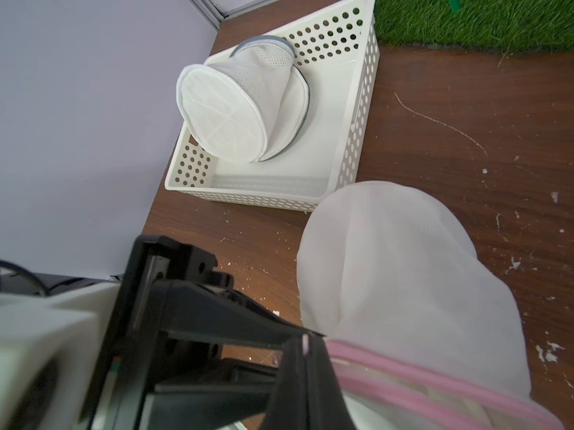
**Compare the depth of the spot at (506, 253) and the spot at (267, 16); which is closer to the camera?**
the spot at (506, 253)

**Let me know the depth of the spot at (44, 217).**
roughly 54 centimetres

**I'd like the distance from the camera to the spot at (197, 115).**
roughly 41 centimetres

